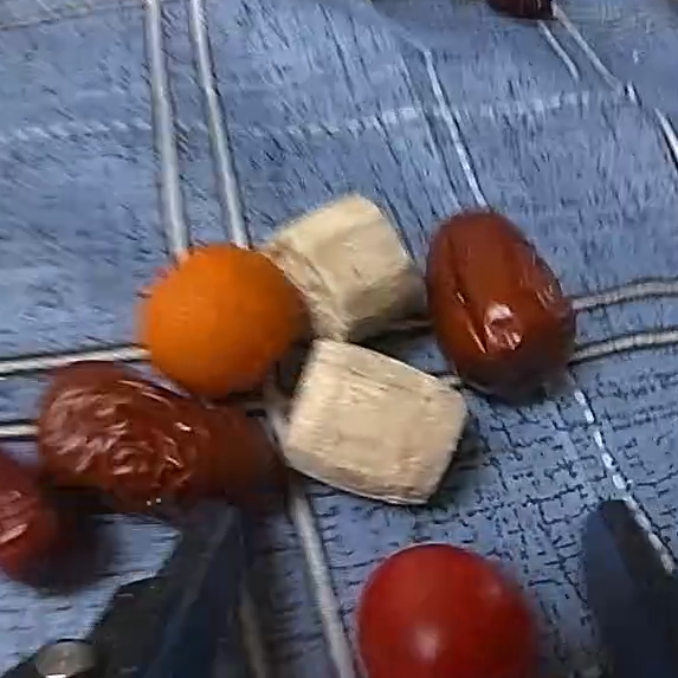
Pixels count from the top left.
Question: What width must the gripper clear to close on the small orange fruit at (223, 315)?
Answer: Roughly 2.7 cm.

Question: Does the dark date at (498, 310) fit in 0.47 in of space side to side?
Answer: No.

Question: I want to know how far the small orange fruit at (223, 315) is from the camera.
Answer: Roughly 12.9 cm.

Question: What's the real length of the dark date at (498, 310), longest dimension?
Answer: Roughly 4.5 cm.

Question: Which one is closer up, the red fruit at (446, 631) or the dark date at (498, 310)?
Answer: The red fruit.

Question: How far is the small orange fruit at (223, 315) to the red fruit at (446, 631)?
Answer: Roughly 6.7 cm.

